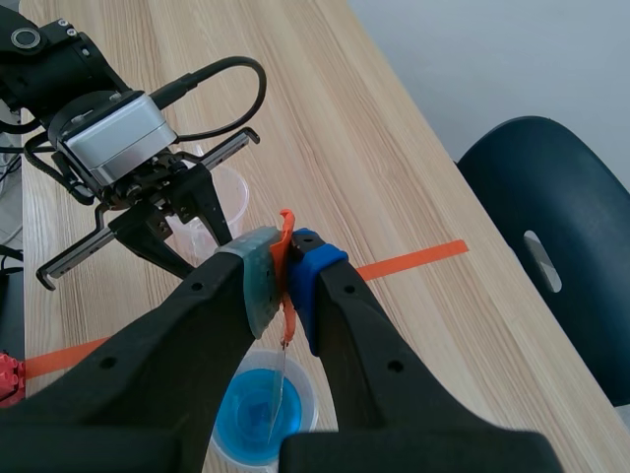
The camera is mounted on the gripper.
What's the camera's distance to pixel x=497, y=214?
(A) 15.0 cm
(B) 134.9 cm
(C) 64.8 cm
(D) 31.2 cm
=> (C)
What's the camera's distance to pixel x=114, y=68?
(A) 12.5 cm
(B) 130.0 cm
(C) 27.3 cm
(D) 59.5 cm
=> (D)
What's the camera's distance to pixel x=562, y=277?
(A) 57.2 cm
(B) 34.5 cm
=> (A)
What's the camera's distance to pixel x=235, y=182?
(A) 47.6 cm
(B) 79.5 cm
=> (A)
What's the camera's distance to pixel x=440, y=213?
(A) 54.6 cm
(B) 109.7 cm
=> (A)
What's the camera's distance to pixel x=254, y=153?
(A) 114.7 cm
(B) 495.7 cm
(C) 55.2 cm
(D) 238.4 cm
=> (C)
Camera-to-pixel x=580, y=90 range?
(A) 382.8 cm
(B) 82.0 cm
(C) 177.2 cm
=> (B)
